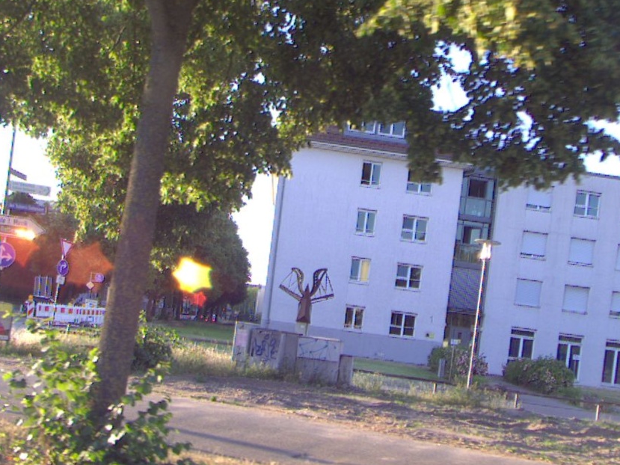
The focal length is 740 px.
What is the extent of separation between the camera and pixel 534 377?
1330 inches

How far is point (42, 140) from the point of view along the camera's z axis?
369 inches

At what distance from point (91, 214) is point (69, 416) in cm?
1067

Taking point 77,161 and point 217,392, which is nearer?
point 217,392

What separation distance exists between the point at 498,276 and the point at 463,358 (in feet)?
36.9

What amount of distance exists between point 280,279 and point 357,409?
92.4 ft

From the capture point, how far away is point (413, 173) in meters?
6.22

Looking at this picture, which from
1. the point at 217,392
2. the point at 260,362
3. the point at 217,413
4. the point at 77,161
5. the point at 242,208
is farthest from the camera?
the point at 260,362

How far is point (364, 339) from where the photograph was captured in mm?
42271

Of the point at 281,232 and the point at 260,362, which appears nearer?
the point at 260,362

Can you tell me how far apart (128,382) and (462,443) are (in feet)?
22.1

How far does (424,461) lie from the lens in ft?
30.4

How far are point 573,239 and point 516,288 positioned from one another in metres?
4.31

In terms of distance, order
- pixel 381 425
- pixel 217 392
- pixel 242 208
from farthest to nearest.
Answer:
pixel 217 392
pixel 381 425
pixel 242 208

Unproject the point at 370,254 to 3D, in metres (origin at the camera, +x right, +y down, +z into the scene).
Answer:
(3.52, 1.26, 42.85)

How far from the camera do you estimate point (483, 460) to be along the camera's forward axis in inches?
393

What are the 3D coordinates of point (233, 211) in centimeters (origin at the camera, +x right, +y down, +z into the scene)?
(-96, -23, 949)

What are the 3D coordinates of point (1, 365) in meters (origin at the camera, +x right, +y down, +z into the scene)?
(-6.65, 2.77, 15.78)

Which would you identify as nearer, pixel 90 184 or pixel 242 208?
pixel 242 208

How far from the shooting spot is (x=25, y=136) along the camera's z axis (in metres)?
9.08

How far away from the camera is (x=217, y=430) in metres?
9.97

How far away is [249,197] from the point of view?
950cm

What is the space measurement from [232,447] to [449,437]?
4.35 m
